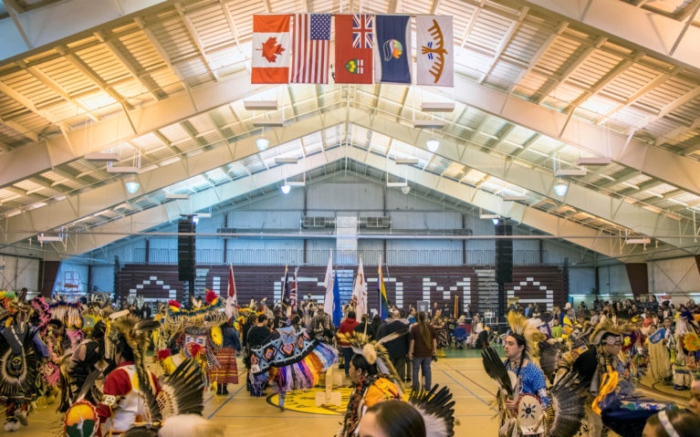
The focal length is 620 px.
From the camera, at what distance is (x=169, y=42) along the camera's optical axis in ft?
38.3

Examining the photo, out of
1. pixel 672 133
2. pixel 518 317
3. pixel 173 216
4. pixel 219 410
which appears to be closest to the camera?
pixel 518 317

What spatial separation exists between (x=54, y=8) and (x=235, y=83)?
17.7 feet

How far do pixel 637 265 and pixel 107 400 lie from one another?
81.1ft

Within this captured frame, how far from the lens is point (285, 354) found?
9.18 meters

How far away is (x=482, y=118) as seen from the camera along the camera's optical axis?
16625 mm

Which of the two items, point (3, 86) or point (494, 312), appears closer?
point (3, 86)

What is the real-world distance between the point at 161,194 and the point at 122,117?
1004cm

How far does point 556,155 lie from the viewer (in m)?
17.5

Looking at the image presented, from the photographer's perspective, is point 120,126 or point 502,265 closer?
point 120,126

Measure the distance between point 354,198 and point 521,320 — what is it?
937 inches

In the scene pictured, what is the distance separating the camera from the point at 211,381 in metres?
10.4

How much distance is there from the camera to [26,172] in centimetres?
1361

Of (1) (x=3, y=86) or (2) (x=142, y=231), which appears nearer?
(1) (x=3, y=86)

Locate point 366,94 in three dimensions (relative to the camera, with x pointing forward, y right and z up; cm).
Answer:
(1791, 48, 360)

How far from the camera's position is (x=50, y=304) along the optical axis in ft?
43.6

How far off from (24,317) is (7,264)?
15.2m

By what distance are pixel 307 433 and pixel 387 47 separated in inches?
225

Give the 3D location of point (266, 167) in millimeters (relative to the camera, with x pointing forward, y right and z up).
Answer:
(24531, -3299, 2030)

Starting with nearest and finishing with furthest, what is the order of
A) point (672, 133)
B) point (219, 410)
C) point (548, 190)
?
point (219, 410) → point (672, 133) → point (548, 190)

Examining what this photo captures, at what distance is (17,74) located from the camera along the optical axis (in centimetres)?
1073

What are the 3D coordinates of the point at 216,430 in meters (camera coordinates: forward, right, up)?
(1.77, -0.38, -0.61)

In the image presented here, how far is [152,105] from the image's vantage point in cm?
1395
